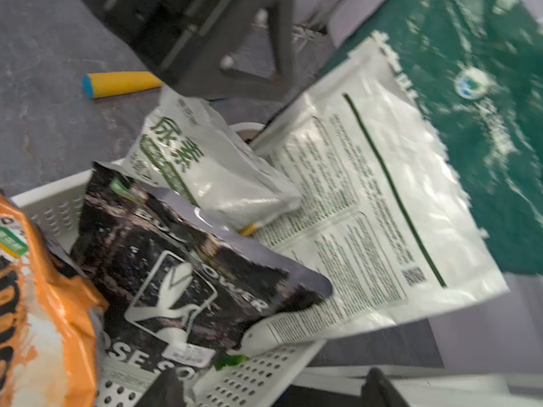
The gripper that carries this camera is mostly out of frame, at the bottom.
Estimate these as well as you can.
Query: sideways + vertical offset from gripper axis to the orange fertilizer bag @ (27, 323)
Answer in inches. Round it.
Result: 5 inches left, then 2 inches down
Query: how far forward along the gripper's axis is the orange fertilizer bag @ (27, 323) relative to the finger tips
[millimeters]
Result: 72 millimeters
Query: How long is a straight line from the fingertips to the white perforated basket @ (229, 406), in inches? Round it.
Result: 10 inches
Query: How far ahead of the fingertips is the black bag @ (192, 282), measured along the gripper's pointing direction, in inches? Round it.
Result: 5 inches
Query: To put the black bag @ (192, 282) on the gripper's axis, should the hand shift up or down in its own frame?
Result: down
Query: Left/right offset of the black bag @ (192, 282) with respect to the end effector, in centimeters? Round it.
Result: 6 centimeters left
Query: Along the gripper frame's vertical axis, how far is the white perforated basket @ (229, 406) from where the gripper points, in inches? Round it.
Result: 8 inches down
